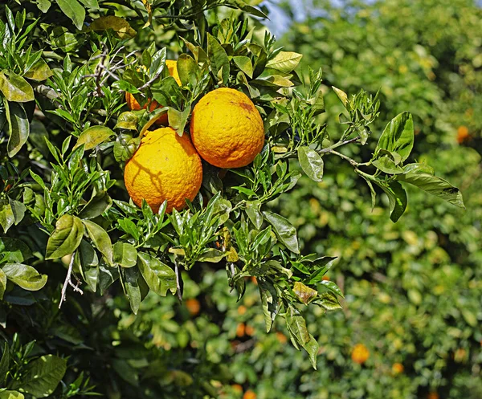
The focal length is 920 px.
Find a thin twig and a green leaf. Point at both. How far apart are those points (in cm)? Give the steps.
Thin twig: at (69, 282), depth ~ 87.3 cm
Green leaf: at (434, 186), depth ~ 94.5 cm
Gap in the image plane ~ 37.2 cm
Depth gap = 94.5 - 87.3 = 7.2 cm
Total distance = sqrt(gap in the image plane**2 + depth gap**2) = sqrt(37.2**2 + 7.2**2) = 37.9 cm
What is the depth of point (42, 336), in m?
1.248
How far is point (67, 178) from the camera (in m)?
0.906
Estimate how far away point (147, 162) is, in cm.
93.3
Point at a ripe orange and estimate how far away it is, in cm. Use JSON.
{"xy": [164, 170], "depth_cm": 92.7}
